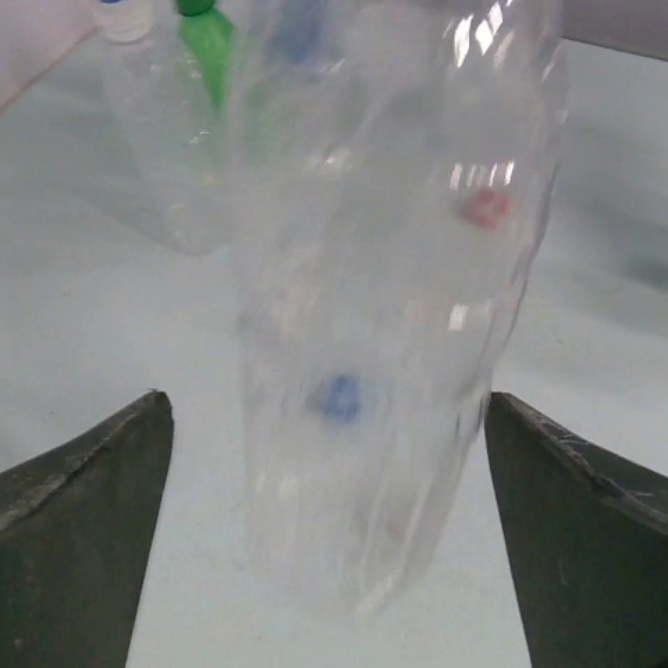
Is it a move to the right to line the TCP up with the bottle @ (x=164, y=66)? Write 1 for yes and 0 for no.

0

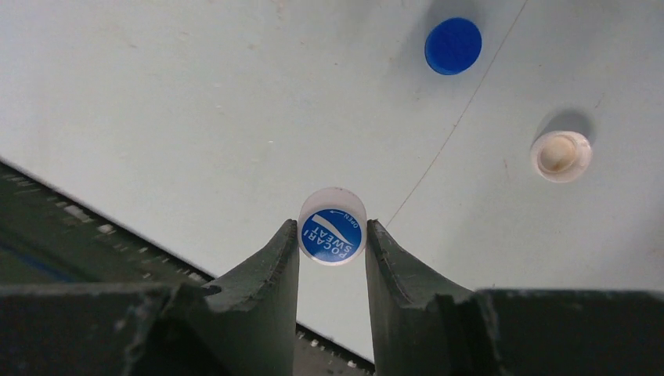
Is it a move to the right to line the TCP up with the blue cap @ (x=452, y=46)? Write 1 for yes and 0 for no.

1

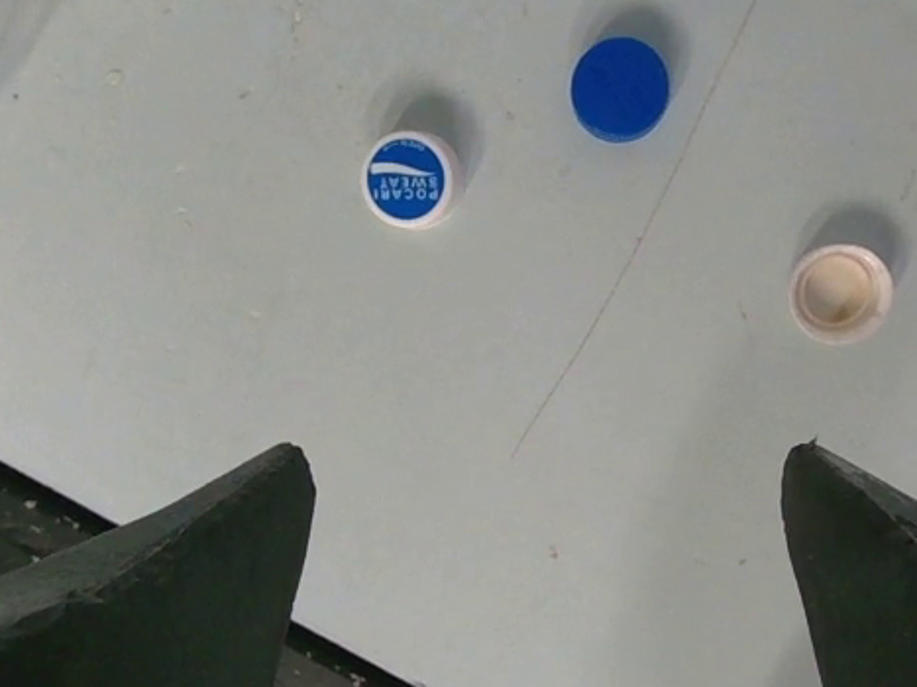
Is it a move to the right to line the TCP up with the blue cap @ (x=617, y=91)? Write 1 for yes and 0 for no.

1

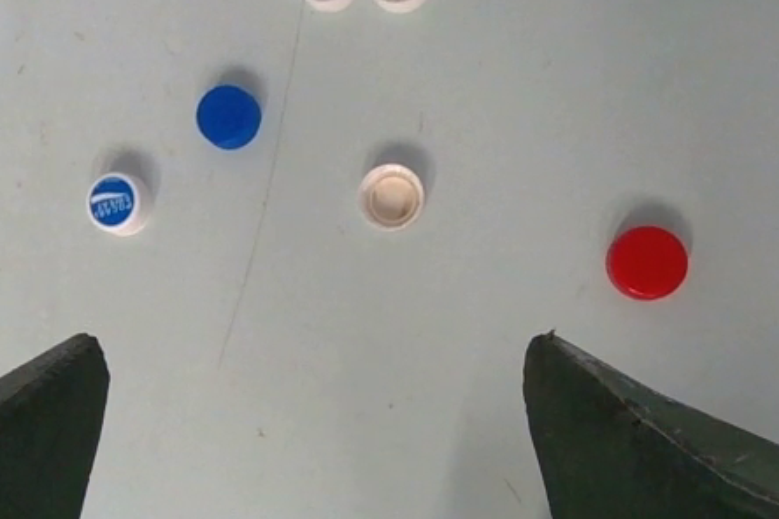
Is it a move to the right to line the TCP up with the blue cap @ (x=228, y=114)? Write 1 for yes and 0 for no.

0

